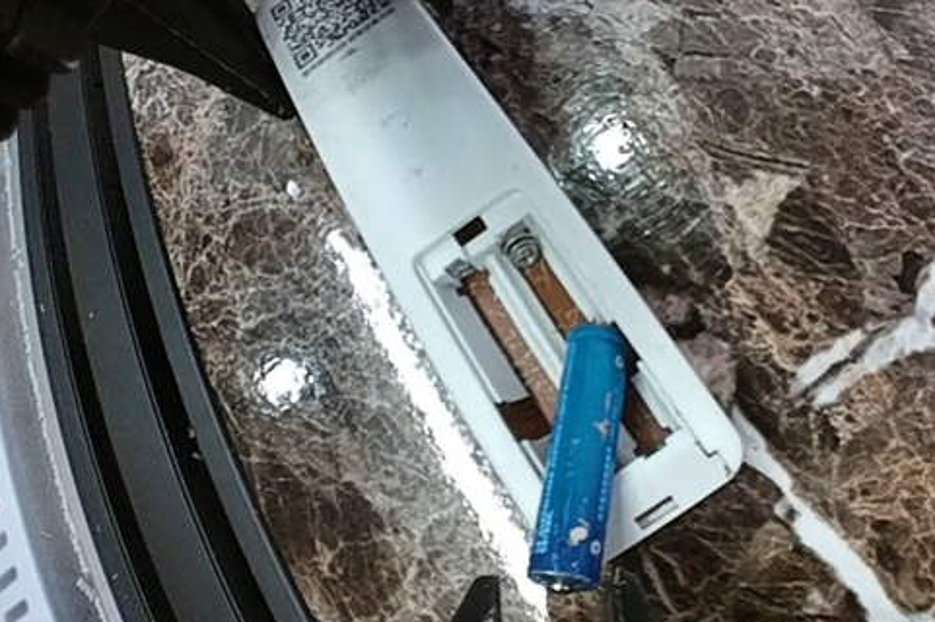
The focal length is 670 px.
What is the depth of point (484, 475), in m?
0.124
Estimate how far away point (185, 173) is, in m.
0.164
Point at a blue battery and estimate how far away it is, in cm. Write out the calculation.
Position in the image: (572, 525)
Endpoints: (548, 453), (615, 464)
Size in the image = √((615 - 548)² + (464 - 453)²) = 68 px
Actual size ≈ 1.0 cm
Depth = focal length · actual size / size in the image = 670 · 1.0 / 68 = 9.9 cm
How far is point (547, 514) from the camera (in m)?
0.094
